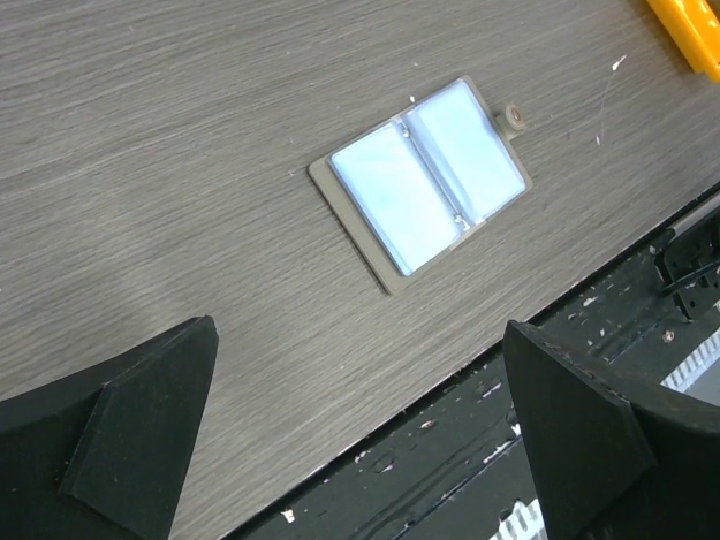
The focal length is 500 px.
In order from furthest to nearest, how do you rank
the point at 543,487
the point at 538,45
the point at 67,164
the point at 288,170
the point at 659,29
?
1. the point at 659,29
2. the point at 538,45
3. the point at 288,170
4. the point at 67,164
5. the point at 543,487

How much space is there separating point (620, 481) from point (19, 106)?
0.325 meters

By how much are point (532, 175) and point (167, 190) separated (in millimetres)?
279

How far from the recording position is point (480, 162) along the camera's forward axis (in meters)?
0.368

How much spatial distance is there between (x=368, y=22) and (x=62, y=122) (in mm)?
216

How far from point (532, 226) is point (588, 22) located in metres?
0.214

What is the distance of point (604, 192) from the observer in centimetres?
43.2

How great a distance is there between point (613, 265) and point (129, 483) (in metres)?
0.430

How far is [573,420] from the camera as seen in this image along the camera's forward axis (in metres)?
0.100

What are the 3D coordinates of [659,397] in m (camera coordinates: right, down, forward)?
(0.052, 0.022, 0.085)

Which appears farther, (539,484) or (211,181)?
(211,181)

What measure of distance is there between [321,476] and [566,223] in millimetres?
276

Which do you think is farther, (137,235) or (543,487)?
(137,235)

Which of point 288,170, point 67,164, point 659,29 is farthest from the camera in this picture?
point 659,29

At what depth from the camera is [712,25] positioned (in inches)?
17.81

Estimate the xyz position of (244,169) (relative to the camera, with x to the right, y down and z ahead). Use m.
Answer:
(-0.073, -0.063, 0.316)

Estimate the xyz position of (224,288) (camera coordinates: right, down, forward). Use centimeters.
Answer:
(-8.2, 1.1, 30.2)

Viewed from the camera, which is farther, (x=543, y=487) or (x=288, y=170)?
(x=288, y=170)

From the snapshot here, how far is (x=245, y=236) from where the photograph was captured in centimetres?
31.1

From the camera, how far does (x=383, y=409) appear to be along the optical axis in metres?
0.330

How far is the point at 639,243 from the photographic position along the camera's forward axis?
0.453m

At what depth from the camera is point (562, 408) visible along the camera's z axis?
0.105 meters

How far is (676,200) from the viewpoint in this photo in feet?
1.535
